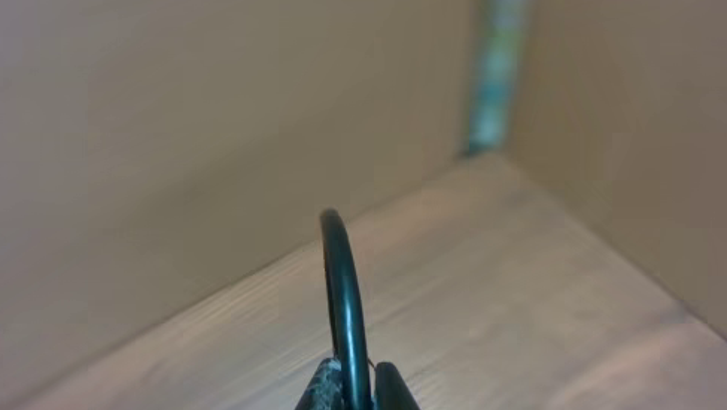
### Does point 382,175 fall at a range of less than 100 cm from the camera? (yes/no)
yes

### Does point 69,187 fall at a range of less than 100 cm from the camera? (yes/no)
yes

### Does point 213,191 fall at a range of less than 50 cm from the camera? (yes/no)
no

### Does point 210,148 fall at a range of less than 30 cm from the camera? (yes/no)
no

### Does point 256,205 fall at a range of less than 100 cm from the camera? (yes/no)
yes

